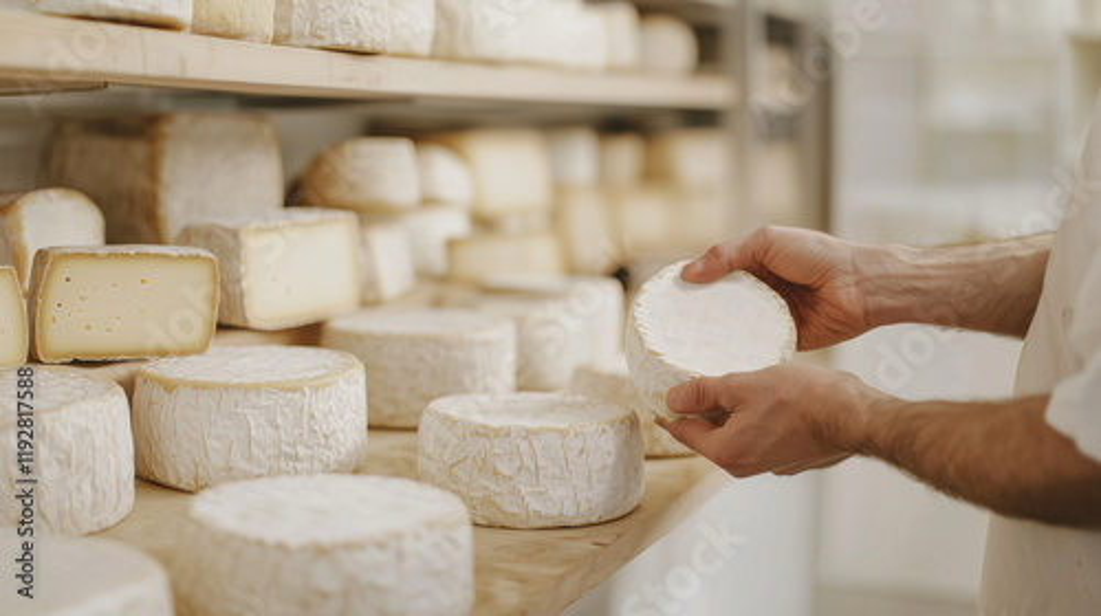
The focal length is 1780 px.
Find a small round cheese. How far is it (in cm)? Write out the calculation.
Location: (249, 414)
Edge pixels: (135, 425), (366, 405)
Span in the image = √((366 − 135)² + (425 − 405)²) = 232 px
True span ≈ 15.0 cm
Depth = focal length × true span / span in the image = 1780 × 15.0 / 232 = 115.1 cm
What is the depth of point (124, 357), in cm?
120.5
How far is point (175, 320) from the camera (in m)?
1.222
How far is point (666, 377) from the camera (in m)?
1.133
